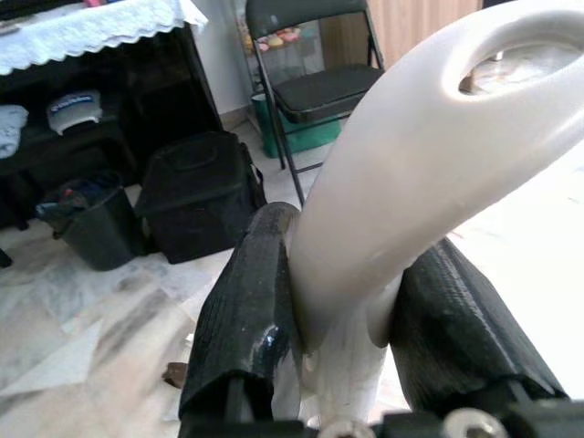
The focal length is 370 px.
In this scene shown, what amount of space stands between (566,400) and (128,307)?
1.258 metres

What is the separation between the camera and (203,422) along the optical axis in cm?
6.1

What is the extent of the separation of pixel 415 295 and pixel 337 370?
0.086ft

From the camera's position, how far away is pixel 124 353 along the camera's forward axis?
3.368 feet

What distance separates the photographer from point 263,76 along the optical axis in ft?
4.076

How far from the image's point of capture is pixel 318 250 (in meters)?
0.063

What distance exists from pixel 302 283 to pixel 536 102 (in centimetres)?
5.6

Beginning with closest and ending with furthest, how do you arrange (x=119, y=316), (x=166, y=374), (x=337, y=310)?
(x=337, y=310)
(x=166, y=374)
(x=119, y=316)

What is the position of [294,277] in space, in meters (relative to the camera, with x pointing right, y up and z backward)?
(0.001, -0.011, -0.067)

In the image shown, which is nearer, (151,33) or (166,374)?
(166,374)

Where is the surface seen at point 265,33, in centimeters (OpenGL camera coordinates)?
(-8.6, 61.6, -124.2)

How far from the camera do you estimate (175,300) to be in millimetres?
1144

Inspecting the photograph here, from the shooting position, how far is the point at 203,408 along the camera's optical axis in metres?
0.063

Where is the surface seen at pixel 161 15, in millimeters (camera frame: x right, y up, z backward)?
(-432, 666, -1226)

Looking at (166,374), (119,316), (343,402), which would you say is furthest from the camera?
(119,316)

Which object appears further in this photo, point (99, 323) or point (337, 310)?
point (99, 323)

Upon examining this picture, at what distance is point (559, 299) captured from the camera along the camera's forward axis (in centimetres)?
91.8

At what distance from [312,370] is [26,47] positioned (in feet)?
4.920

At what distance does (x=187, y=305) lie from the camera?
3.667 ft

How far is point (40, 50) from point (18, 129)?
271 mm

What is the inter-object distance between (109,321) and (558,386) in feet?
4.129

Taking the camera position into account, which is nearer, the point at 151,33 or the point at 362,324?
the point at 362,324

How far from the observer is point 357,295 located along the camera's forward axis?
0.201 ft
